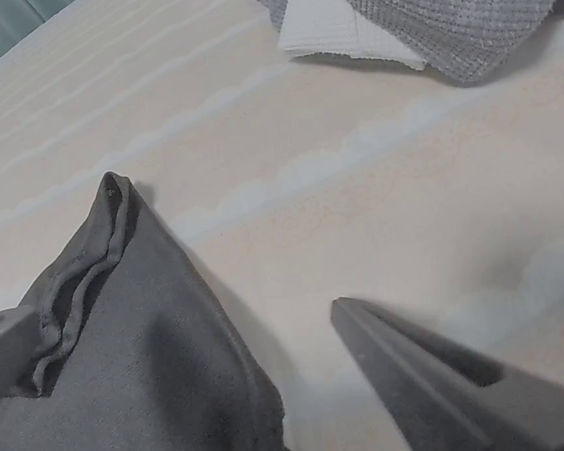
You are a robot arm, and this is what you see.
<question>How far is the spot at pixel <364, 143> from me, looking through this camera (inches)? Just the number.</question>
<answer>5.5</answer>
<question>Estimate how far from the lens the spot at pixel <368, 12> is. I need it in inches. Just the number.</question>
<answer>5.0</answer>
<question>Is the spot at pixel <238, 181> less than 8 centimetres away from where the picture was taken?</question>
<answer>no</answer>
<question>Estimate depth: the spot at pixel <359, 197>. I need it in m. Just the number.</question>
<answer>0.130</answer>
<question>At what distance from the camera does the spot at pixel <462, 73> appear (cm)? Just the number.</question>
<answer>12.4</answer>
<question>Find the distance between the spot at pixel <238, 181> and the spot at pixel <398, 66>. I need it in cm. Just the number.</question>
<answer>9.4</answer>
